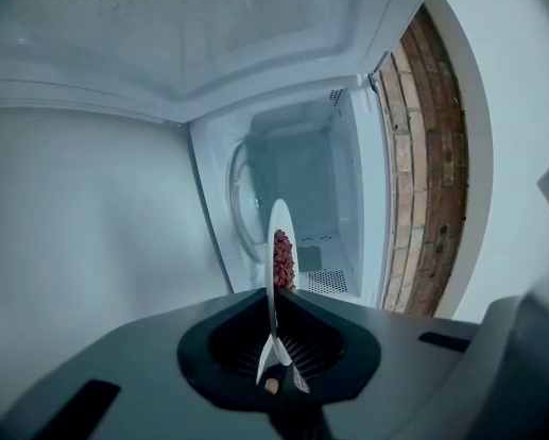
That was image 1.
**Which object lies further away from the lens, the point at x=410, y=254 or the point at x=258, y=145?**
the point at x=410, y=254

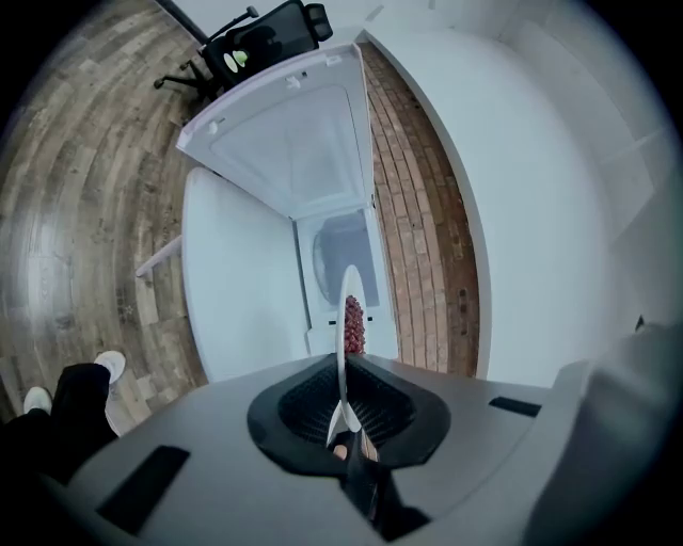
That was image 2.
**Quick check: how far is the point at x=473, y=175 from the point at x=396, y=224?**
around 397 millimeters

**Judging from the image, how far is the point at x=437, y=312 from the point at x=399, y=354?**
around 267 millimeters

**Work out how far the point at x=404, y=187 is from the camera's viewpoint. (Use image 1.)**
around 404 millimeters

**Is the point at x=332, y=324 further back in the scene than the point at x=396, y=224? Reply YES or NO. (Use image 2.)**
NO

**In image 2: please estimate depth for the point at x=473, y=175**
around 487 millimeters

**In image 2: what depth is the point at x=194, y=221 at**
around 173 millimeters

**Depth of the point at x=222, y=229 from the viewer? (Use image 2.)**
around 223 millimeters

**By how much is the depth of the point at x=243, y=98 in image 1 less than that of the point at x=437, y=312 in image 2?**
521 millimeters

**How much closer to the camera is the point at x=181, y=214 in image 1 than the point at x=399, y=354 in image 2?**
520 millimeters

